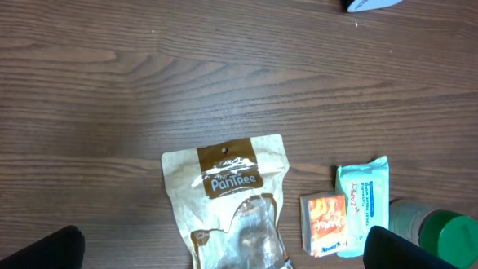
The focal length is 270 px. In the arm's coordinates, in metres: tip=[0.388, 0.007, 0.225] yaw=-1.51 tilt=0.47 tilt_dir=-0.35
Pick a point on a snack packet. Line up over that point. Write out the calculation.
Snack packet: at (224, 176)
Going straight down, the gripper lands at: (180, 170)
Offset right in the picture ≈ 0.051 m
Offset up in the picture ≈ -0.006 m
Picture right, in the arm's axes = (cos(yaw), sin(yaw)) = (cos(-1.51), sin(-1.51)) = (0.061, -0.998)
Picture up, in the arm's axes = (-sin(yaw), cos(yaw)) = (0.998, 0.061)
Move = offset right × picture right + offset up × picture up = 0.051 × (0.061, -0.998) + (-0.006) × (0.998, 0.061) = (-0.003, -0.051) m
Goal = tip + move = (0.388, 0.007) + (-0.003, -0.051) = (0.385, -0.044) m
Distance to move = √((-0.003)² + (-0.051)²) = 0.051 m
Already lined up (within 0.02 m)? 0.051 ≥ 0.02, so no
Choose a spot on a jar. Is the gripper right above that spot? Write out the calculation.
Jar: at (442, 231)
Going straight down, the gripper lands at: (180, 170)
Offset right in the picture ≈ 0.294 m
Offset up in the picture ≈ -0.065 m
Picture right, in the arm's axes = (cos(yaw), sin(yaw)) = (cos(-1.51), sin(-1.51)) = (0.061, -0.998)
Picture up, in the arm's axes = (-sin(yaw), cos(yaw)) = (0.998, 0.061)
Move = offset right × picture right + offset up × picture up = 0.294 × (0.061, -0.998) + (-0.065) × (0.998, 0.061) = (-0.047, -0.297) m
Goal = tip + move = (0.388, 0.007) + (-0.047, -0.297) = (0.341, -0.290) m
Distance to move = √((-0.047)² + (-0.297)²) = 0.301 m
Lined up (within 0.02 m)? 0.301 ≥ 0.02, so no
